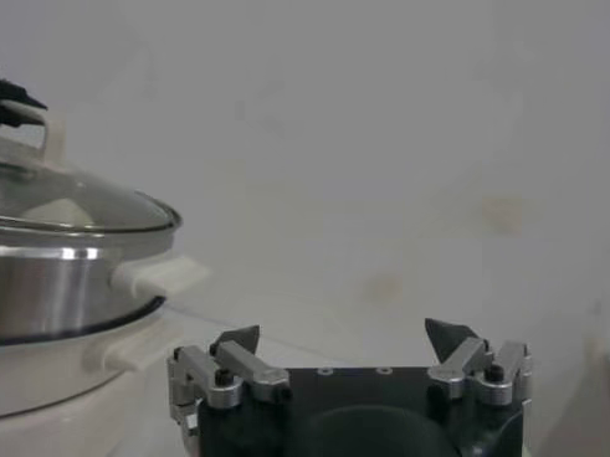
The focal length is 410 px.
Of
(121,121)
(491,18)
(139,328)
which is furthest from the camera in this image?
(121,121)

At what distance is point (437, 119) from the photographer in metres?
0.649

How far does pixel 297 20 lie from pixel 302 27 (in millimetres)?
14

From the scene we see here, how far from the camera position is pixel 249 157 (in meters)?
0.704

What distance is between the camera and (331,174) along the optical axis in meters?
0.681

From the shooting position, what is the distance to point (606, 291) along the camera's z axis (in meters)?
0.650

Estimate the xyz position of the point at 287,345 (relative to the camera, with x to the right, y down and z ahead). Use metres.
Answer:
(-0.029, 0.200, 0.696)

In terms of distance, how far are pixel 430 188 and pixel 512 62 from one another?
23.1 centimetres

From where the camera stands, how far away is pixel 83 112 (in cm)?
72.4

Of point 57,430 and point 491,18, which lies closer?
point 57,430

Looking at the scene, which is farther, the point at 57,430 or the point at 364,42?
the point at 364,42

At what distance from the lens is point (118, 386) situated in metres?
0.341

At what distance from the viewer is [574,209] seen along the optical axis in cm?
64.0

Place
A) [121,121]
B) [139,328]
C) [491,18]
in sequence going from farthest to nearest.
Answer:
[121,121], [491,18], [139,328]

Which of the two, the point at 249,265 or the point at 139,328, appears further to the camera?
the point at 249,265

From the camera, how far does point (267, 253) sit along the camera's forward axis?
70.6 centimetres

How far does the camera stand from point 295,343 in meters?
0.710

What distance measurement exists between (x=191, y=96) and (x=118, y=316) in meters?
0.487

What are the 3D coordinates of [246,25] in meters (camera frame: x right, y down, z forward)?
(-0.095, -0.333, 0.680)

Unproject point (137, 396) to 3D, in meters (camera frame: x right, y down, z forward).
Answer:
(-0.152, 0.153, 0.375)

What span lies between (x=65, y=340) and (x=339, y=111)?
0.518 metres

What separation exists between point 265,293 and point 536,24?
61.2cm

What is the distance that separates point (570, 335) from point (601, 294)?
85 millimetres
